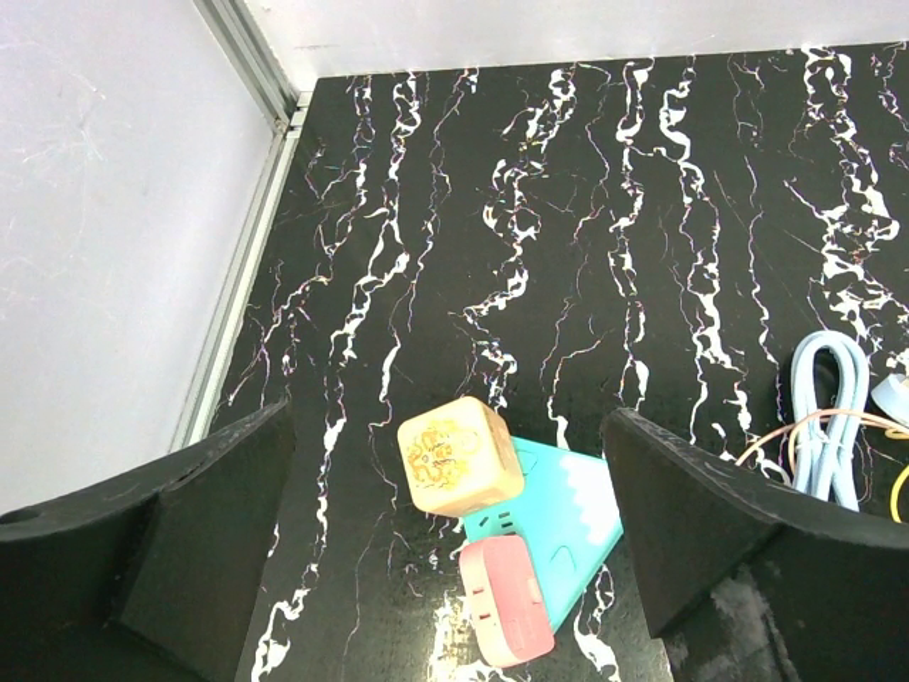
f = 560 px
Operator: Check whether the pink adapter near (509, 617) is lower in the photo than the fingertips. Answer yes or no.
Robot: yes
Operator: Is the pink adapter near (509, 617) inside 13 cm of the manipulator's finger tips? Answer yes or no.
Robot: no
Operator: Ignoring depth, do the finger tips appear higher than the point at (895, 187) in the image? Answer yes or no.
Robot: no
